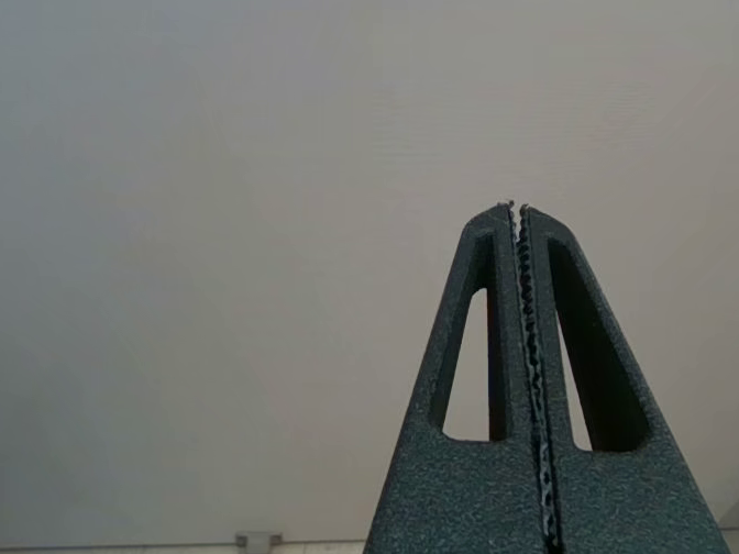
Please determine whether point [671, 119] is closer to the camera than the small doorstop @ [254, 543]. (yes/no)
Yes

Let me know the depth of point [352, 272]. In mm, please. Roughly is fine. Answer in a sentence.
In this image, the depth of point [352, 272] is roughly 629mm.

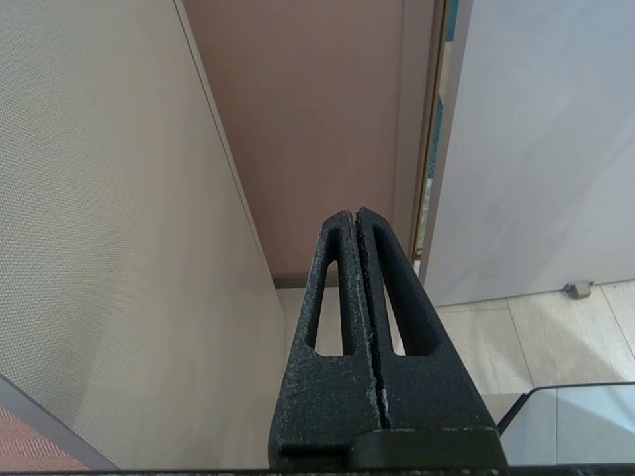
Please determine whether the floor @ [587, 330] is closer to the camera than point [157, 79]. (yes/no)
No

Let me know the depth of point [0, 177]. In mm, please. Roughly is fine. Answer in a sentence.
In this image, the depth of point [0, 177] is roughly 186mm.

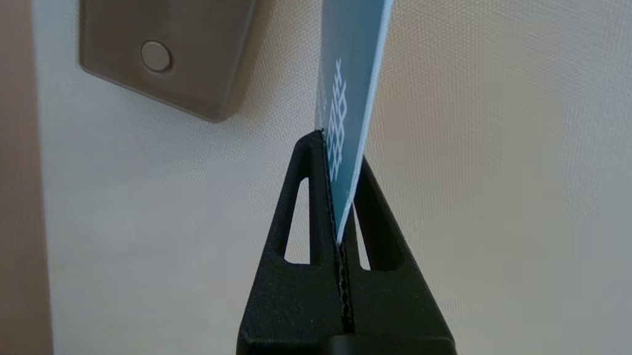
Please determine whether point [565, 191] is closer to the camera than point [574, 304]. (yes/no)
Yes

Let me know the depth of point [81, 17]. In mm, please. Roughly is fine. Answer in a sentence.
In this image, the depth of point [81, 17] is roughly 154mm.

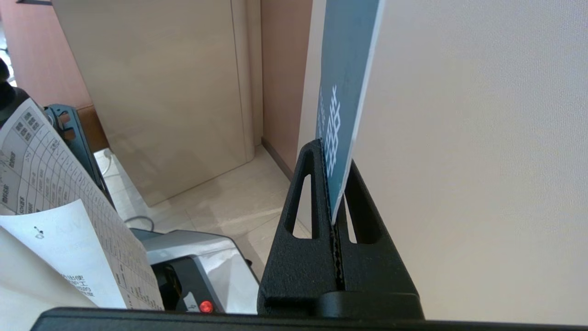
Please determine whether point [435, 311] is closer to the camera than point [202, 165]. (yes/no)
Yes

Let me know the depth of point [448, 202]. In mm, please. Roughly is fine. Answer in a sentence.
In this image, the depth of point [448, 202] is roughly 452mm.

